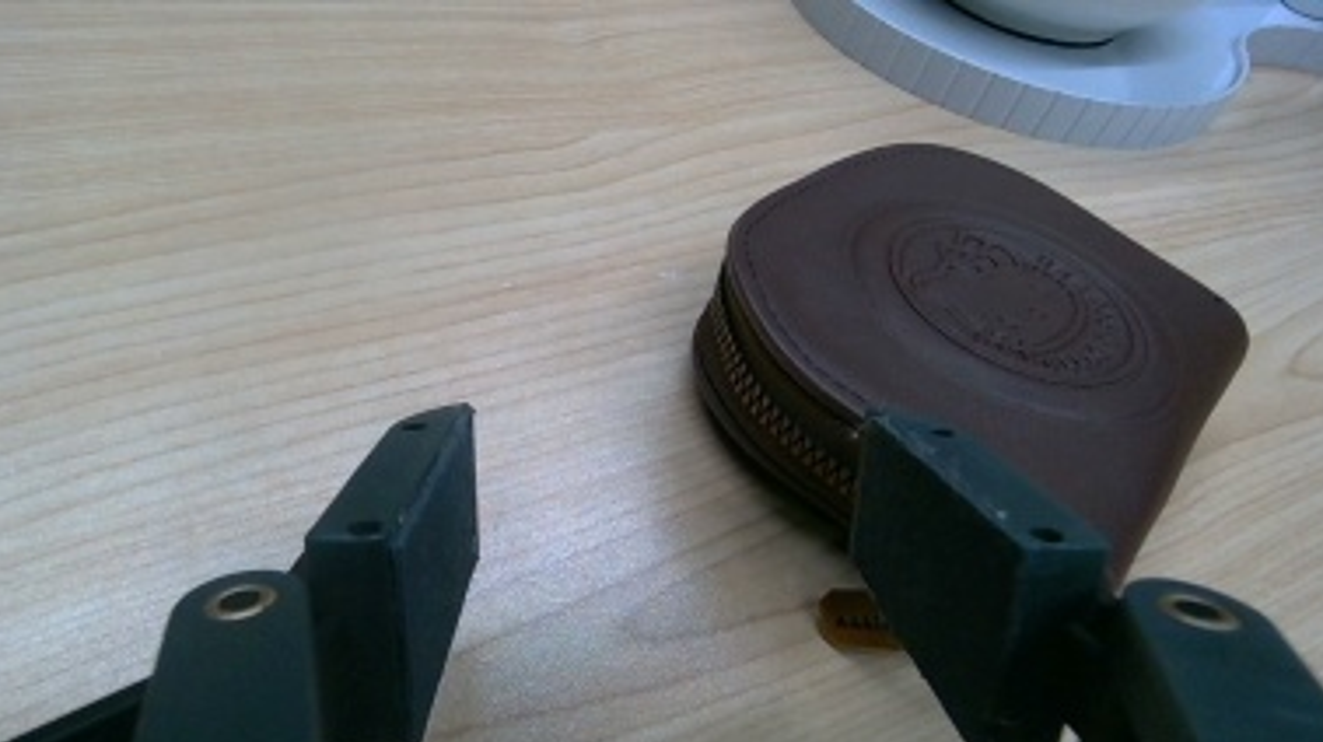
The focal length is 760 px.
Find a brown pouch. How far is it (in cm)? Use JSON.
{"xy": [932, 295], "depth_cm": 13.8}
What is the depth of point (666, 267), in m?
0.178
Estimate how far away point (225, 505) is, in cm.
12.5
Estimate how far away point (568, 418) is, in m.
0.147
